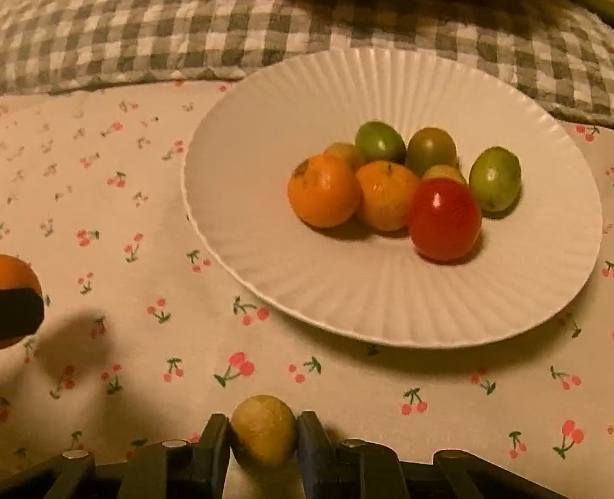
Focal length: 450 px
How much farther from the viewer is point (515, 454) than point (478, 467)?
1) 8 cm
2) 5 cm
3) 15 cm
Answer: 1
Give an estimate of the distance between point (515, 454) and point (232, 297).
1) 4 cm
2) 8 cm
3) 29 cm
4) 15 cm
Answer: 4
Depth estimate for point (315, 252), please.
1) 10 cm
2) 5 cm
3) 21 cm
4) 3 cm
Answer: 3
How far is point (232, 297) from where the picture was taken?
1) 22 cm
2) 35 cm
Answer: 1
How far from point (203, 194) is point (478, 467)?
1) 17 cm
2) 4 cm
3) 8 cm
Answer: 1
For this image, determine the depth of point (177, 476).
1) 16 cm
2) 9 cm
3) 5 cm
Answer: 2
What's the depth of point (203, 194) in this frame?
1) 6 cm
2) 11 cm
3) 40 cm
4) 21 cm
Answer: 4
